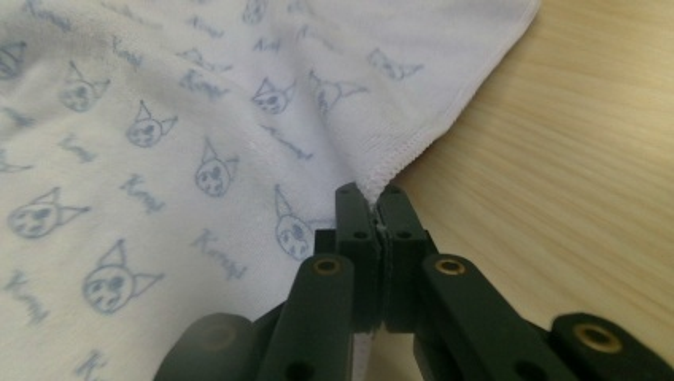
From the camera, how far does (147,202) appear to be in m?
0.156

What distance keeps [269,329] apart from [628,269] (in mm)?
125

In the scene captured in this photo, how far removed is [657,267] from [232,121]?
0.582 ft

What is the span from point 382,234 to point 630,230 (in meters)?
0.102

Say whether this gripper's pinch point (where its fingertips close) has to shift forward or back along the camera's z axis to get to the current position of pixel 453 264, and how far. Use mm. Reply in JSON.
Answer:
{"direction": "back", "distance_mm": 40}

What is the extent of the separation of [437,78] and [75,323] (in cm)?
17.9

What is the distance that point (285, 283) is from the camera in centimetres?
12.0

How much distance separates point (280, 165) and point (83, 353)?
0.317 ft

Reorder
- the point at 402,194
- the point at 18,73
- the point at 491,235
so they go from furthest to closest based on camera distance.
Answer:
the point at 18,73 → the point at 491,235 → the point at 402,194

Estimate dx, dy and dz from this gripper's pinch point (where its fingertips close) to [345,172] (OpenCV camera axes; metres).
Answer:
(-0.005, -0.013, 0.020)

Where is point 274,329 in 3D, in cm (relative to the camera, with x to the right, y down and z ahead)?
(-1.1, 2.5, 6.2)

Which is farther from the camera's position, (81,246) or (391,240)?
(81,246)

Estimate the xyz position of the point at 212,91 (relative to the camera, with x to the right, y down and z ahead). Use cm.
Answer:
(-6.3, -5.0, 17.4)

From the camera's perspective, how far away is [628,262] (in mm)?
118

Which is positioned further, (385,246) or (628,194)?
(628,194)

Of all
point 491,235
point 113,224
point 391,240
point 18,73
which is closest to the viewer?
point 391,240

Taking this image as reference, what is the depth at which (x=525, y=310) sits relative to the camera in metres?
0.115

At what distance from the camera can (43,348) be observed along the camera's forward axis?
0.119 metres

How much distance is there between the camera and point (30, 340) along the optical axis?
12.1 centimetres

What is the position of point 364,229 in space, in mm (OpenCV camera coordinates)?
(7, 10, 84)

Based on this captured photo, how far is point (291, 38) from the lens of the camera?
0.182m

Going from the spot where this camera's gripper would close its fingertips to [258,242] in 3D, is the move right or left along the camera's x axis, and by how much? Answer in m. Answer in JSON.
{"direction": "left", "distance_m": 0.039}

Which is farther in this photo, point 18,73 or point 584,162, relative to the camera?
point 18,73

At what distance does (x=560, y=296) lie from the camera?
0.379 feet

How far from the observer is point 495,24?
0.176m

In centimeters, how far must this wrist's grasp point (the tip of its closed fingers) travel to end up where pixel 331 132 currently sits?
4.5

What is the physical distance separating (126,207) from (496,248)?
0.157 meters
